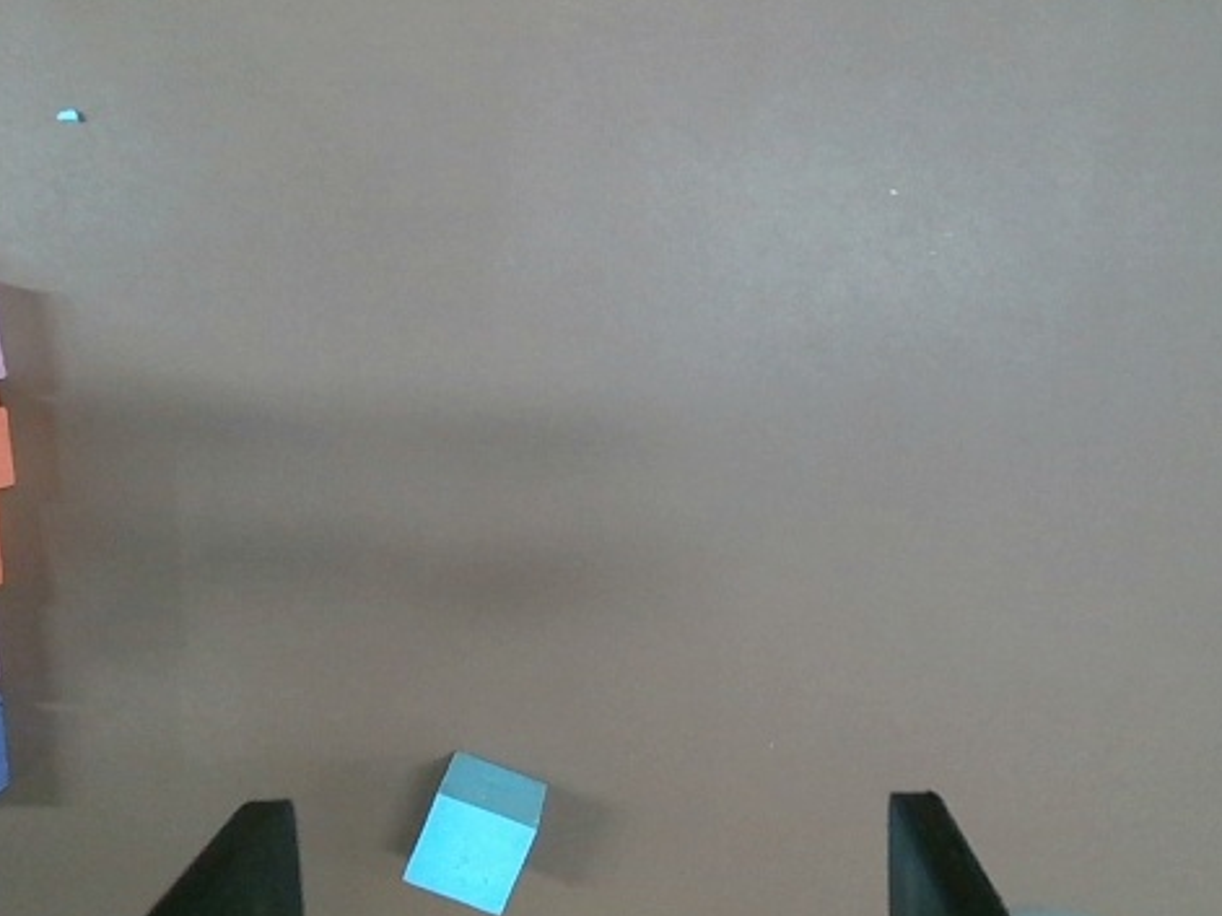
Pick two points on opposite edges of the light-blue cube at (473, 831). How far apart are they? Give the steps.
Real size ≈ 6.1 cm
Edges: (428, 813), (527, 854)
Apparent size = √((527 - 428)² + (854 - 813)²) = 107 px
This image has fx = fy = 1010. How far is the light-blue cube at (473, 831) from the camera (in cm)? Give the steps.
Depth = focal length × real size / apparent size = 1010 × 6.1 / 107 = 57.6 cm
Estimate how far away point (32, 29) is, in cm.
57.1
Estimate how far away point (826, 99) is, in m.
0.579
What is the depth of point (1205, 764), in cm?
63.1
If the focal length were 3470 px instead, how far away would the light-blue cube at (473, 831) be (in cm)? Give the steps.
Depth = focal length × real size / apparent size = 3470 × 6.1 / 107 = 197.8 cm
